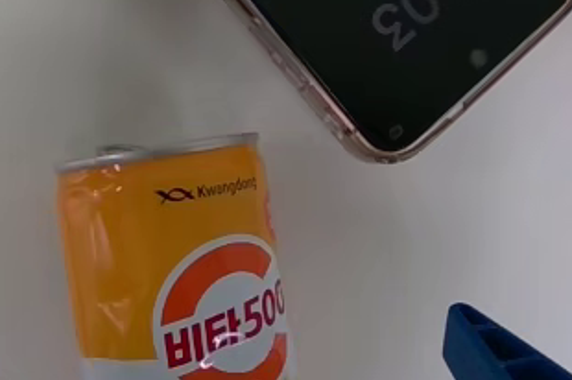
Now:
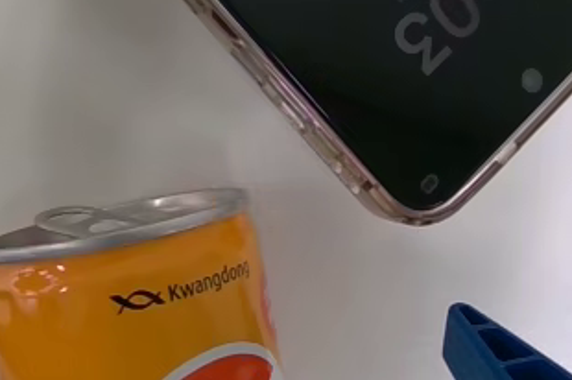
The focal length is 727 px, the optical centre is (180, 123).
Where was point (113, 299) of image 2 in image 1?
[157, 193]
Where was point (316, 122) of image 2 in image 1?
[311, 82]
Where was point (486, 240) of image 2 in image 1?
[451, 196]
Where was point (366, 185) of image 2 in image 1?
[347, 131]
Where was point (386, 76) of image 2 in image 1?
[364, 50]
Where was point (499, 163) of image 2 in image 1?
[450, 119]
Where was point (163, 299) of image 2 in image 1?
[193, 196]
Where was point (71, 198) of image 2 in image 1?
[120, 143]
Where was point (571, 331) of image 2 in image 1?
[519, 274]
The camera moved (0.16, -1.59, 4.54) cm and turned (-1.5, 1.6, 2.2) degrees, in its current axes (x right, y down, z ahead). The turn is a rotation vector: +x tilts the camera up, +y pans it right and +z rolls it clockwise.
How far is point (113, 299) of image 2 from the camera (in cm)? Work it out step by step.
Same point in image 1: (157, 193)
Lens distortion: small
With the camera's turn undone = (157, 193) rotated by (1.5, -1.6, -2.2) degrees = (139, 175)
Parallax in y = 175 - 299 = -124 px
Pixels from centre = 175 - 123 = 52 px
Depth = (focal length × move down - pixels from centre × move ahead) / parallax = (727 × (-1.59) - 52 × 4.54) / (-124) = (-1155.93 - 236.08) / (-124) = -1392.01 / (-124) = 11.2 cm
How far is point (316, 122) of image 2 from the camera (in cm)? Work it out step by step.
Same point in image 1: (311, 82)
Lens distortion: small
With the camera's turn undone = (311, 82) rotated by (1.5, -1.6, -2.2) degrees = (288, 59)
Parallax in y = 59 - 122 = -63 px
Pixels from centre = 59 - 123 = -64 px
Depth = (focal length × move down - pixels from centre × move ahead) / parallax = (727 × (-1.59) - (-64) × 4.54) / (-63) = (-1155.93 - (-290.56)) / (-63) = -865.37 / (-63) = 13.7 cm
